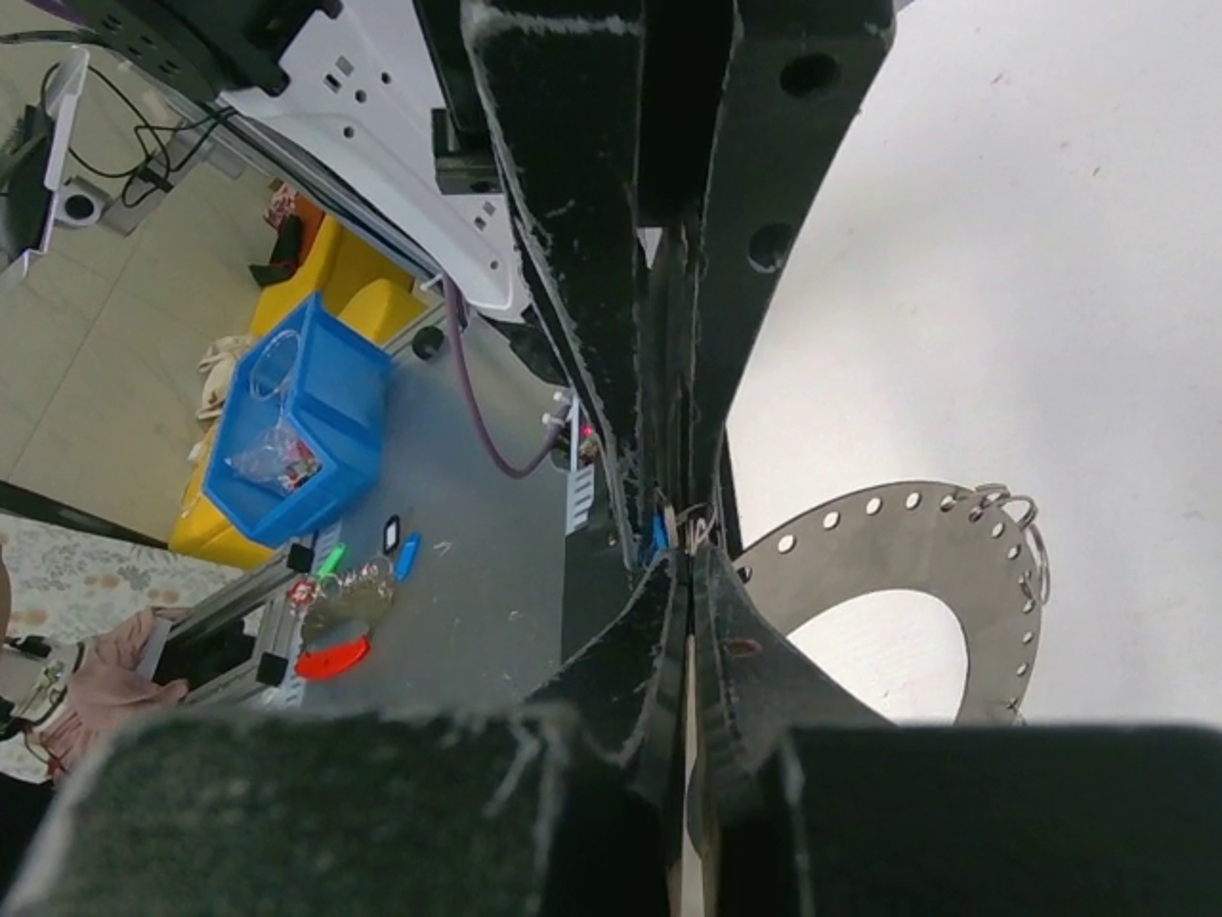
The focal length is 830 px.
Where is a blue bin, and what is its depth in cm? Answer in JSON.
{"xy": [314, 371], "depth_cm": 85.8}
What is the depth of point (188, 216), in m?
2.993
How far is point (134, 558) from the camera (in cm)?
234.0
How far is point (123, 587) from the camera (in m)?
2.285
